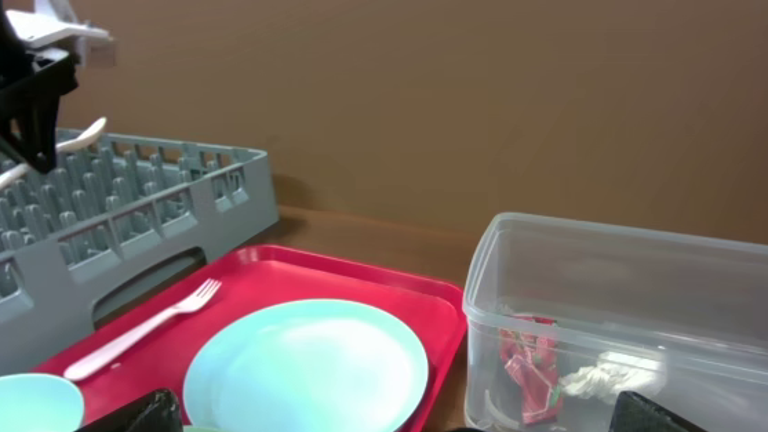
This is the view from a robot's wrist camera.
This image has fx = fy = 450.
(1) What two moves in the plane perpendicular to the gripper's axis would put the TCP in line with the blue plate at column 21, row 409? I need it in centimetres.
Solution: 25.6 centimetres left, 15.5 centimetres down
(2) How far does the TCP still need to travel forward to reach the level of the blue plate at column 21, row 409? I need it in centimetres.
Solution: 15.5 centimetres
